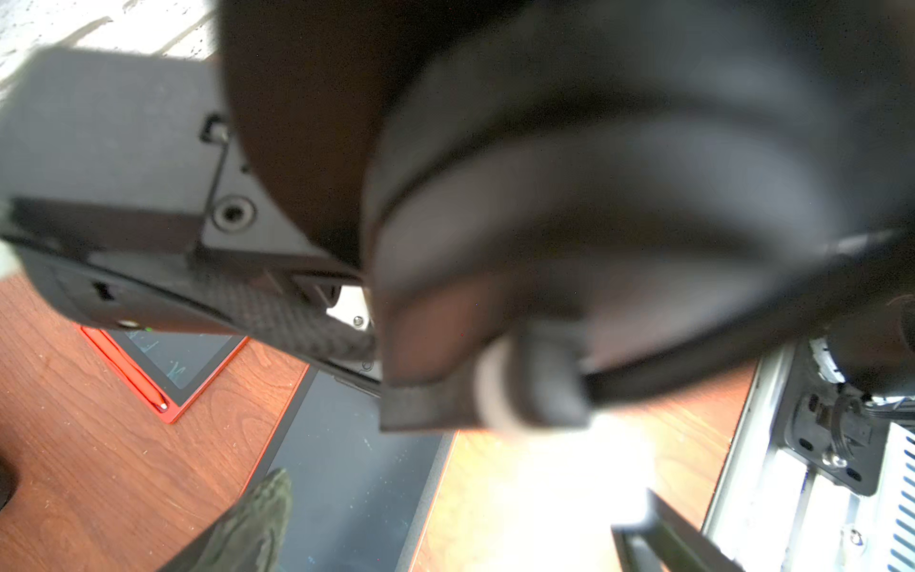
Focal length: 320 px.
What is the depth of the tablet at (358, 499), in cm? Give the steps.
Physical span ≈ 14.1 cm
Edges: (262, 453), (423, 530)
Span in pixels = √((423 − 262)² + (530 − 453)²) = 178 px
Distance = focal length × physical span / span in pixels = 320 × 14.1 / 178 = 25.3 cm
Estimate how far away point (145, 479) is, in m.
0.253
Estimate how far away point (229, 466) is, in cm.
25.6
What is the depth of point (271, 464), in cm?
25.6
